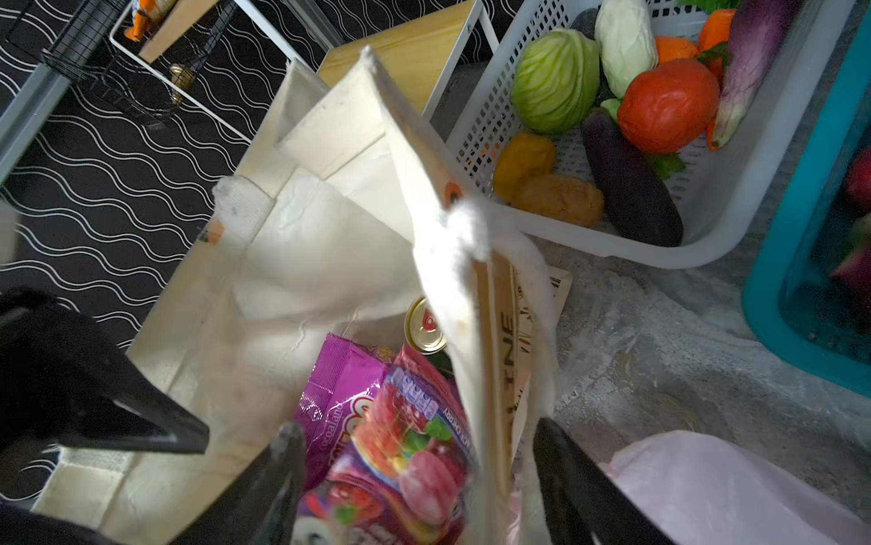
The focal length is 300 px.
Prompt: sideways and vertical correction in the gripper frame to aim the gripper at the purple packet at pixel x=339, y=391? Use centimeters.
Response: 6.6 centimeters to the left, then 11.9 centimeters down

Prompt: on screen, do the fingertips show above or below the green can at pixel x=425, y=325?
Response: below

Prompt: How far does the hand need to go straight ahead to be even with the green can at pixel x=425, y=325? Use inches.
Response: 6.3 inches

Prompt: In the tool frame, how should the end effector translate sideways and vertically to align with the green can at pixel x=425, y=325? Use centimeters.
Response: 0.7 centimeters to the right, then 8.1 centimeters down

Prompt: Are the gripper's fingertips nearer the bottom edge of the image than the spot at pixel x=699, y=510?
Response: no

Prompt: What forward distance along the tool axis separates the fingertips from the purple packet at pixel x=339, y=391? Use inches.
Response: 4.9 inches

